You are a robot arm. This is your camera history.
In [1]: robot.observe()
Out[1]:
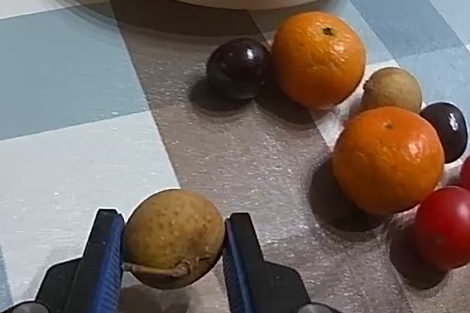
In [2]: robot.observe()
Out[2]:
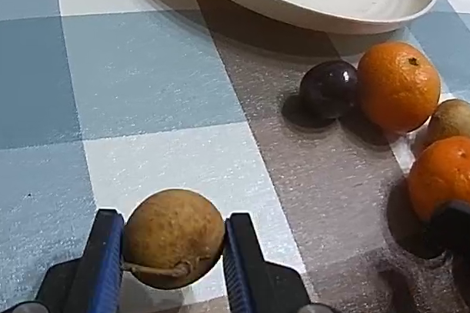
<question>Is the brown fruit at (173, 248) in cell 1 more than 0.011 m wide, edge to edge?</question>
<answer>yes</answer>
